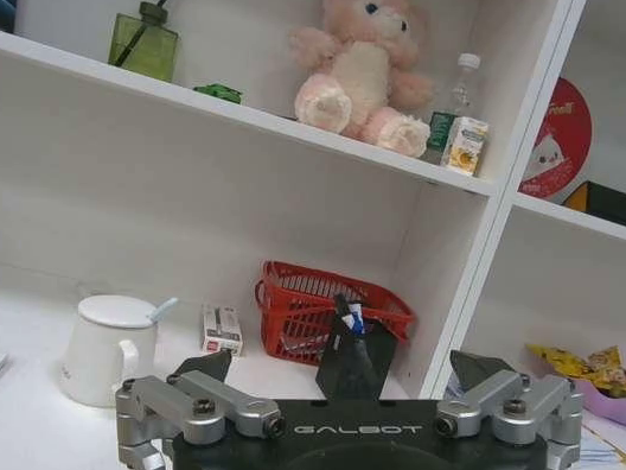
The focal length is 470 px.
1. Give me the direct distance from the white mug at (113, 347) to point (148, 84). No need to be exact.
0.29m
2. Give me the direct distance from the small box at (221, 326) to the black holder at (355, 349). No need to be exact.
0.23m
3. Give me the direct distance from point (84, 373) to point (343, 38). No need to be exact.
0.58m
4. Give me the direct distance from point (292, 49) to point (480, 216). No need to be exact.
0.36m
5. Give me the direct distance from point (171, 150) to point (84, 5). No need to be exact.
0.25m
